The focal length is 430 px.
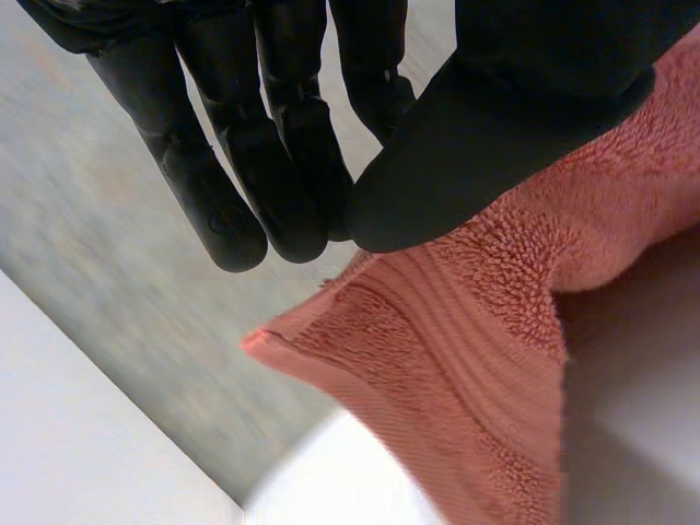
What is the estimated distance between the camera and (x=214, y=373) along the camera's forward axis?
0.564 metres

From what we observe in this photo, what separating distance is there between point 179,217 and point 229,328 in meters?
0.159

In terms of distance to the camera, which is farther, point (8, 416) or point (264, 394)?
point (264, 394)

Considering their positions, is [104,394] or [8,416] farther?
[104,394]

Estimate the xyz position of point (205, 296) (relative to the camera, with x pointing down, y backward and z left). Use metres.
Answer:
(0.040, -0.561, 0.191)

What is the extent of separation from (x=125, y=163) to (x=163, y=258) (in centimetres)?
13.2

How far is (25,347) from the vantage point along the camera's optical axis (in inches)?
19.46

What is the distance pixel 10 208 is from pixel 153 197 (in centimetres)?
18.2

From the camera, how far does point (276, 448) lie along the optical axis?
0.571m

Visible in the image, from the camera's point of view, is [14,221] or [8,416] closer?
[8,416]

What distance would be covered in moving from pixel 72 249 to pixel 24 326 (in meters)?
0.107

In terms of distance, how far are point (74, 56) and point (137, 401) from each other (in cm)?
45.3

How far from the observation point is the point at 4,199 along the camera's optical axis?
0.544 m

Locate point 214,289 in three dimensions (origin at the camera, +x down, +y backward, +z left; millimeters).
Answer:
(30, -561, 178)

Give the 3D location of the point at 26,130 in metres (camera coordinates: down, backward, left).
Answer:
(-0.173, -0.542, 0.414)

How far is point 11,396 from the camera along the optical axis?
42.0cm

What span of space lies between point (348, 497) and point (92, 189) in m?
0.483

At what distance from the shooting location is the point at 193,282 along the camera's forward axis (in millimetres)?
559

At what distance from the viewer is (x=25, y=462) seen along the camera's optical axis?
0.374 m

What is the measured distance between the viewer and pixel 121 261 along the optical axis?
0.554m

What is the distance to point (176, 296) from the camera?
559mm
